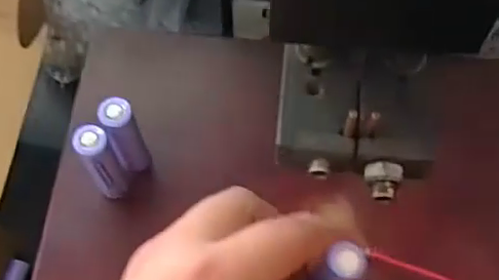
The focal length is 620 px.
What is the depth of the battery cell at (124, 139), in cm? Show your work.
Opposite edges: (108, 97), (138, 172)
True span ≈ 3.7 cm
Span in pixels = √((138 − 108)² + (172 − 97)²) = 81 px
Depth = focal length × true span ÷ span in pixels = 620 × 3.7 ÷ 81 = 28.3 cm
